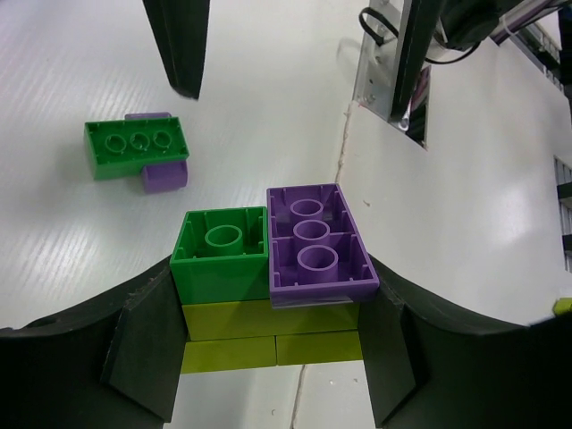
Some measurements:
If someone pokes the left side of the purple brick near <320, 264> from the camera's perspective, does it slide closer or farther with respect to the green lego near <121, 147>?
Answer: farther
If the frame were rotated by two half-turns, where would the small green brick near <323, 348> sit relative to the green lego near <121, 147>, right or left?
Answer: right
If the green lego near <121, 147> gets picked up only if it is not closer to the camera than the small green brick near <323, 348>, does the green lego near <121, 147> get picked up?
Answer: yes
